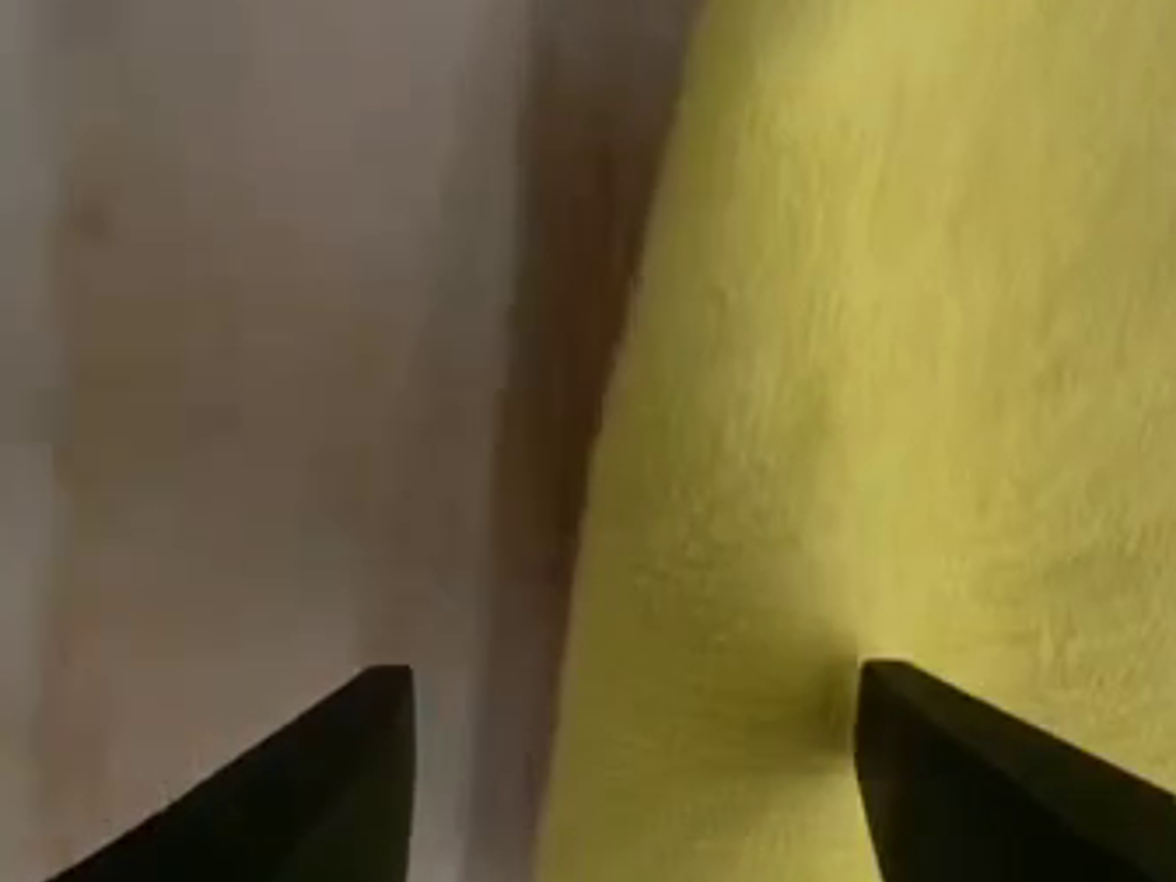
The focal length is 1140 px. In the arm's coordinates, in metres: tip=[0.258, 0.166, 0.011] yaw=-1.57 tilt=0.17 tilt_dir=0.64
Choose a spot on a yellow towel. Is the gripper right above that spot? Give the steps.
Yellow towel: at (1125, 404)
Spot straight below the gripper: (648, 676)
Offset right in the picture ≈ 0.049 m
Offset up in the picture ≈ 0.028 m
Picture right, in the arm's axes = (cos(yaw), sin(yaw)) = (cos(-1.57), sin(-1.57)) = (0.001, -1.000)
Picture up, in the arm's axes = (-sin(yaw), cos(yaw)) = (1.000, 0.001)
Move = offset right × picture right + offset up × picture up = 0.049 × (0.001, -1.000) + 0.028 × (1.000, 0.001) = (0.028, -0.049) m
Target = tip + move = (0.258, 0.166) + (0.028, -0.049) = (0.286, 0.117) m
Distance to move = √(0.028² + (-0.049)²) = 0.056 m
Lined up (within 0.02 m)? 0.056 ≥ 0.02, so no
